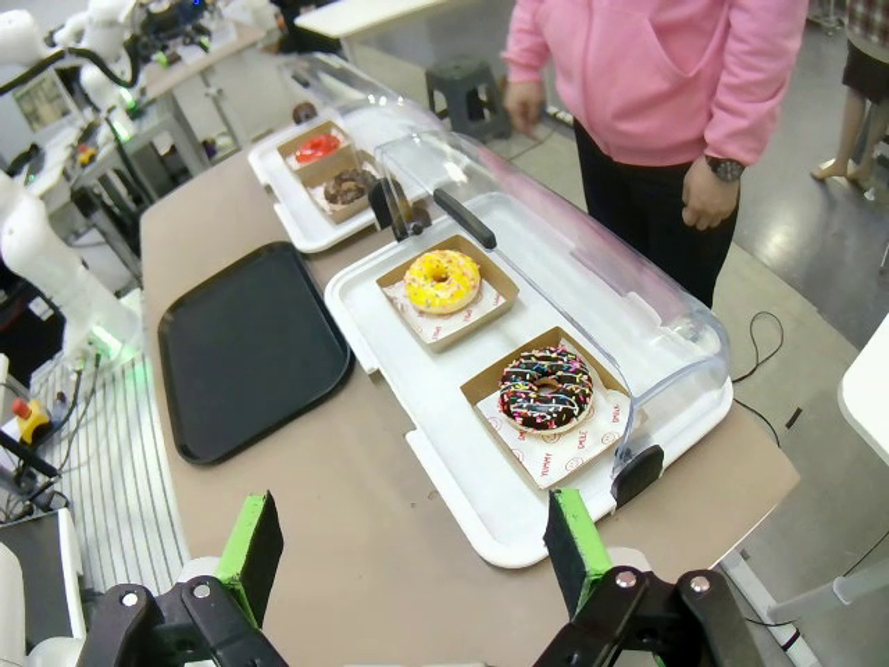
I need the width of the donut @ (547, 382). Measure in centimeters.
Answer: Roughly 9.0 centimetres.
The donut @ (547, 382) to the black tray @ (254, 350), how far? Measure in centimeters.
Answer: Roughly 40.6 centimetres.
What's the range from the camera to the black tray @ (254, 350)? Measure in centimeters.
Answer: Roughly 66.3 centimetres.
